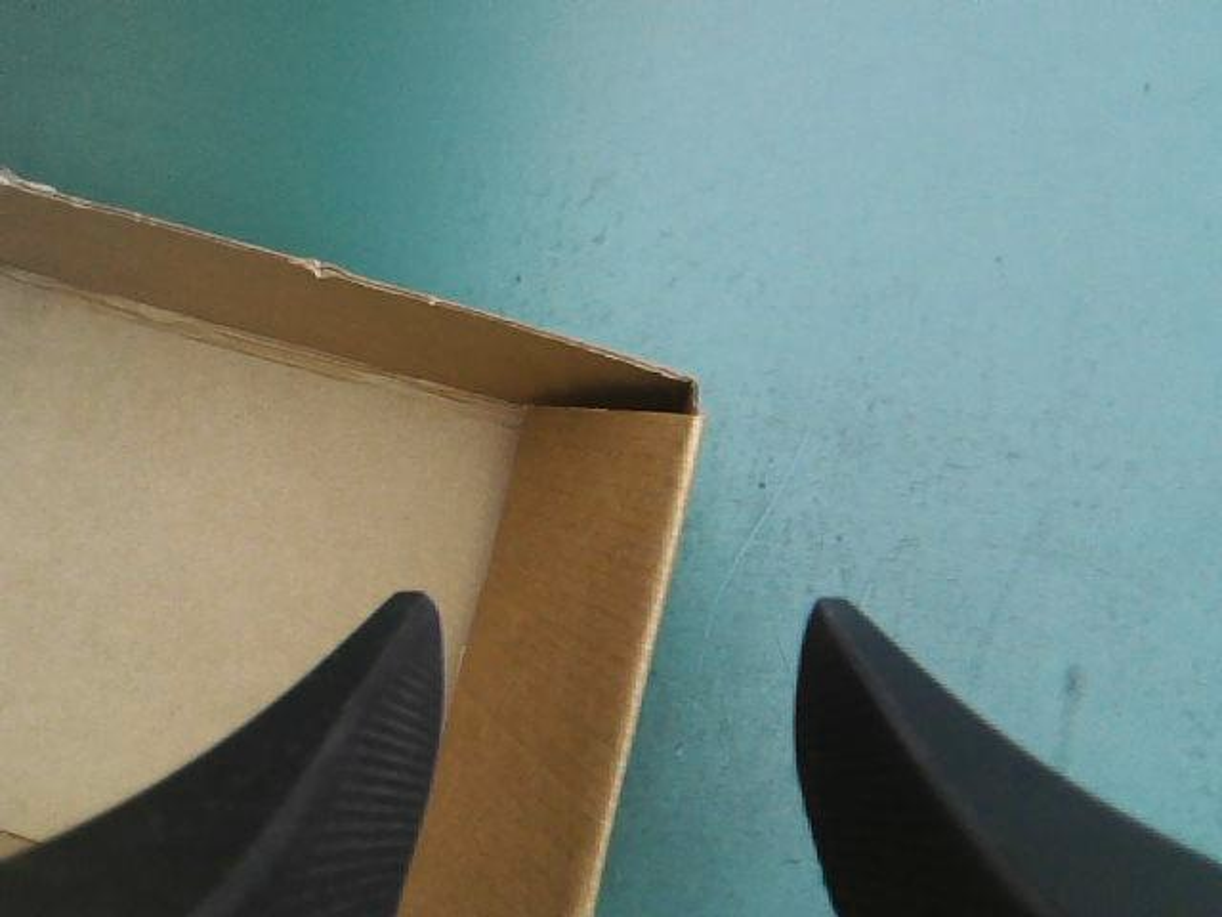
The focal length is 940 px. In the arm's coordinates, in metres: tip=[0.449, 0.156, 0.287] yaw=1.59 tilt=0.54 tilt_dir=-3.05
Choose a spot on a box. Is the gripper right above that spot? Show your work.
Box: pixel (260, 440)
Going straight down, the gripper lands at: (627, 629)
Gap right in the picture ≈ -0.128 m
Gap up in the picture ≈ 0.055 m
Picture right, in the arm's axes = (cos(yaw), sin(yaw)) = (cos(1.59), sin(1.59)) = (-0.019, 1.000)
Picture up, in the arm's axes = (-sin(yaw), cos(yaw)) = (-1.000, -0.019)
Move = gap right × picture right + gap up × picture up = -0.128 × (-0.019, 1.000) + 0.055 × (-1.000, -0.019) = (-0.053, -0.129) m
New position = tip + move = (0.449, 0.156) + (-0.053, -0.129) = (0.396, 0.027) m
Distance to move = √((-0.053)² + (-0.129)²) = 0.139 m
Lined up (within 0.02 m)? 0.139 ≥ 0.02, so no
